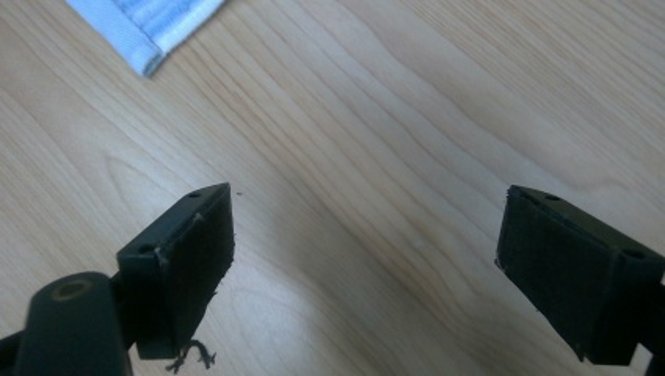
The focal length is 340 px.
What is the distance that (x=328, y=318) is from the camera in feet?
0.416

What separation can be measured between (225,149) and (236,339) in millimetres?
73

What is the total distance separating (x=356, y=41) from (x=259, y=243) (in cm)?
9.0

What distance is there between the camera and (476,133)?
0.430 ft

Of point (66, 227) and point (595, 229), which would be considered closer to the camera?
point (595, 229)

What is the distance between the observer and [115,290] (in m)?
0.064

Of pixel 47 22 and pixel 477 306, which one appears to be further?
pixel 47 22

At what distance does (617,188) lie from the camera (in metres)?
0.126

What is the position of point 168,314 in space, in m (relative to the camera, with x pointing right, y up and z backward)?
(-0.031, -0.024, -0.065)

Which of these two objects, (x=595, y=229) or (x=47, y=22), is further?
(x=47, y=22)

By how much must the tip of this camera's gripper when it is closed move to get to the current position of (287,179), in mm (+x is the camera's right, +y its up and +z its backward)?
(-26, 12, -21)

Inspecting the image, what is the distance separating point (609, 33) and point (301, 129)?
126 millimetres

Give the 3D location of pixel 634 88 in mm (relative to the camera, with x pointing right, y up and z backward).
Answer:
(116, 39, -130)

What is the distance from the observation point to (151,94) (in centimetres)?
14.0

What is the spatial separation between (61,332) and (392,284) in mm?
100

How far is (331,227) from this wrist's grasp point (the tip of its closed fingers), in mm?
21

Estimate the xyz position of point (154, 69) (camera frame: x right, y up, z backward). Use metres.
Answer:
(-0.074, 0.050, -0.141)

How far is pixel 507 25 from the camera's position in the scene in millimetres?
135

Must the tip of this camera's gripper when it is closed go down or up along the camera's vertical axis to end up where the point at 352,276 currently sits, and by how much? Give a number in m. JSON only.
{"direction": "down", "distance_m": 0.025}

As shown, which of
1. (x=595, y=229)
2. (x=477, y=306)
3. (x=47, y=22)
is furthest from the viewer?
(x=47, y=22)

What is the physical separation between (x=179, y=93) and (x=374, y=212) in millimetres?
93

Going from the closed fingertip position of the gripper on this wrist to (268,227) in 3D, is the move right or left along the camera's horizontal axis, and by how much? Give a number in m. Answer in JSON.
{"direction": "left", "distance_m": 0.033}

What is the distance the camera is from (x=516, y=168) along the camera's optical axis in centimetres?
12.9

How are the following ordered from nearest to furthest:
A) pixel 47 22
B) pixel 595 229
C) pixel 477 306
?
pixel 595 229, pixel 477 306, pixel 47 22

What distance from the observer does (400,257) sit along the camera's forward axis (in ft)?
0.419

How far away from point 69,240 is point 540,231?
164 mm

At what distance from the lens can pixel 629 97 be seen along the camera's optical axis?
0.424 feet
